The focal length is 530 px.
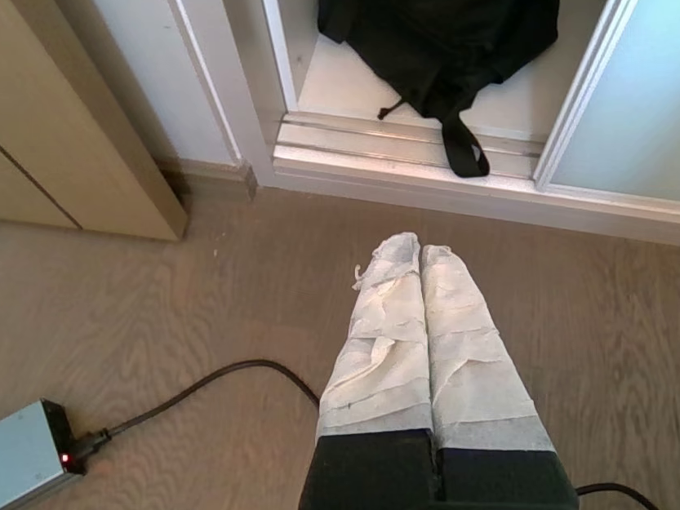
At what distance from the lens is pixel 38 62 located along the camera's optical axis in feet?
1.641

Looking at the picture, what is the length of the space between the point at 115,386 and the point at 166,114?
383 mm

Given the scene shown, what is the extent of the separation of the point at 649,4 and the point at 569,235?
39.2cm

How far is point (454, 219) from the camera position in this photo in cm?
83.5

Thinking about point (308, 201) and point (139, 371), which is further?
point (308, 201)

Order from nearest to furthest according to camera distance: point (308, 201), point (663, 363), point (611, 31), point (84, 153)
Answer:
point (611, 31)
point (84, 153)
point (663, 363)
point (308, 201)

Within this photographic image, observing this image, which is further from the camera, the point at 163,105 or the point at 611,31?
the point at 163,105

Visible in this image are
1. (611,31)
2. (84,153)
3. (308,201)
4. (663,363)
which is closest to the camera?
(611,31)

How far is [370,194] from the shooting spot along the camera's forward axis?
2.784 feet

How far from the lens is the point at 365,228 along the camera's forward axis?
2.744ft

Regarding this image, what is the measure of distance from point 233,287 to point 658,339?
0.623 meters

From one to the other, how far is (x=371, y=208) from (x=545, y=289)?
0.295 m

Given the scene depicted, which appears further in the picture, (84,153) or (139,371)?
(139,371)

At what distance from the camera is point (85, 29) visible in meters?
0.608

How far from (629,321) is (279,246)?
533mm

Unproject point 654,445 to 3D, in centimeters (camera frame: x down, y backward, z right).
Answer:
(25.1, -66.3, 41.5)

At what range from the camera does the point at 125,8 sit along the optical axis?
575 millimetres

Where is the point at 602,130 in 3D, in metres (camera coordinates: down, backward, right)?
(-0.153, -0.637, 0.324)

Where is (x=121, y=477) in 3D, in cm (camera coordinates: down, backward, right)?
(29.3, -69.3, -28.6)

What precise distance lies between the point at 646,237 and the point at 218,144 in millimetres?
659

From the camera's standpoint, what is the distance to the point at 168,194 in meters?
0.760

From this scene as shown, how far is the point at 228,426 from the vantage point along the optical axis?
0.712 meters

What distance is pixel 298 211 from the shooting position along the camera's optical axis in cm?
85.7
